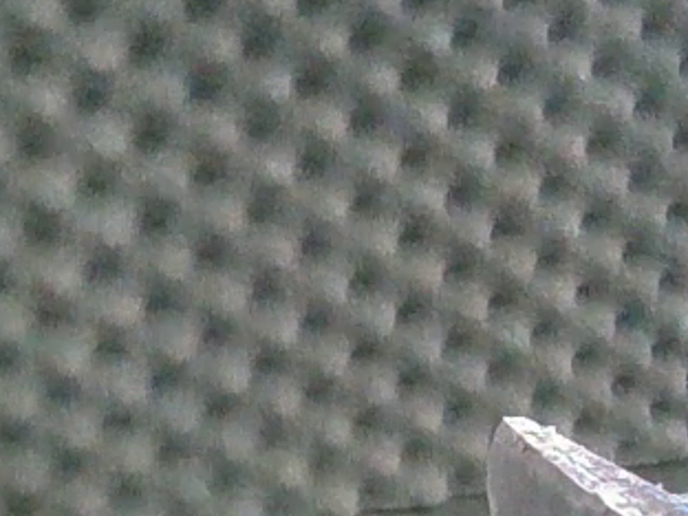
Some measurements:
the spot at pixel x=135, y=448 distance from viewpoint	0.28 meters.
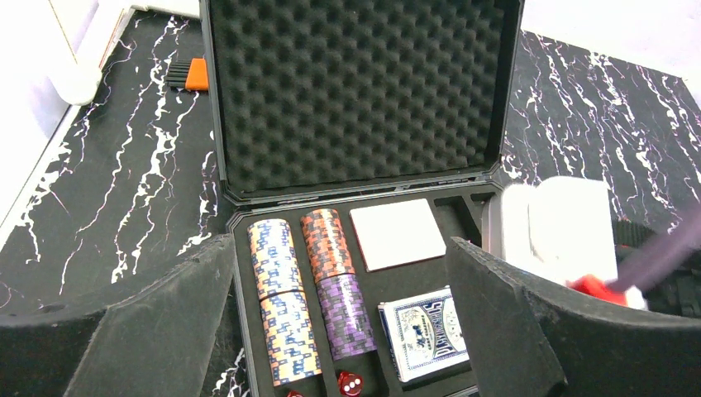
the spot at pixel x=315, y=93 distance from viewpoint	0.36 meters.
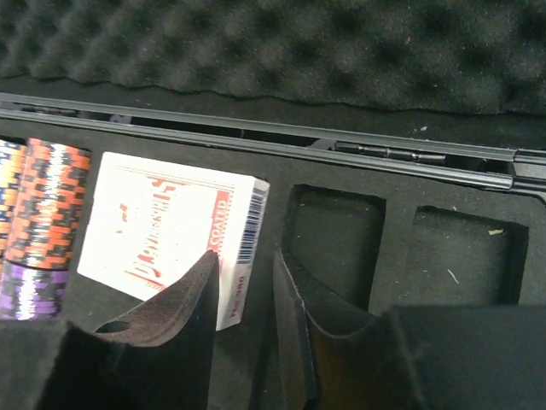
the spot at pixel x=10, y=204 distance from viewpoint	0.21 meters.
